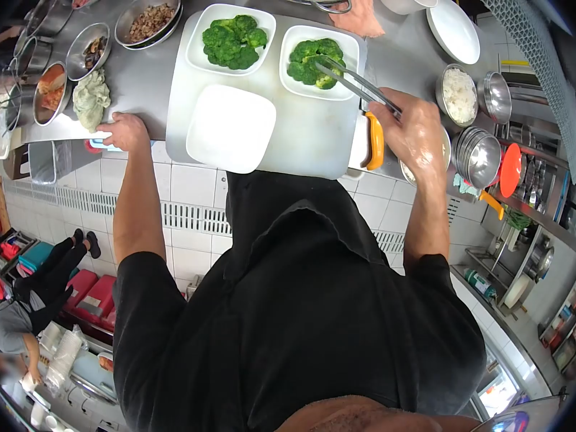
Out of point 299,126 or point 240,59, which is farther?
point 299,126

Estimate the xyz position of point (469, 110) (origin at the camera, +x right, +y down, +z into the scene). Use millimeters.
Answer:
(473, -271, 378)

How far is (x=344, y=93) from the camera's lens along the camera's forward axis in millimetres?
387

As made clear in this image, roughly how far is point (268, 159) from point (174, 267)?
1.478 meters

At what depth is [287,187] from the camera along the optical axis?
43.9cm

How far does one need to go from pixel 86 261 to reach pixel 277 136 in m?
2.164

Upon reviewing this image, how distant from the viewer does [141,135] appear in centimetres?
35.6

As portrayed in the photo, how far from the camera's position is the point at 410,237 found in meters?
0.324

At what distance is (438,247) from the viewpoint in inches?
11.27

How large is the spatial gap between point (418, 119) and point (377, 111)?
6.3 cm

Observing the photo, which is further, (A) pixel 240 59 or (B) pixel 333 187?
(B) pixel 333 187

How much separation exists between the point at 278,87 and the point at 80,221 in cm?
198.5

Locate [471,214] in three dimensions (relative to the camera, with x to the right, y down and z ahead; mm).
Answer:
(2008, -14, 1791)

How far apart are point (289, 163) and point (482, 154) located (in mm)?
558

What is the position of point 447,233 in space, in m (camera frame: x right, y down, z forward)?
(0.256, 0.029, 0.286)

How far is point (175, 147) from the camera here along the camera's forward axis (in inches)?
15.61

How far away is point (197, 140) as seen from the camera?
368 mm

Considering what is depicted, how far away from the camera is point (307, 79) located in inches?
14.01

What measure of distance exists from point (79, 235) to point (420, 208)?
2224 mm

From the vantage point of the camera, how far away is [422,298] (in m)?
0.213
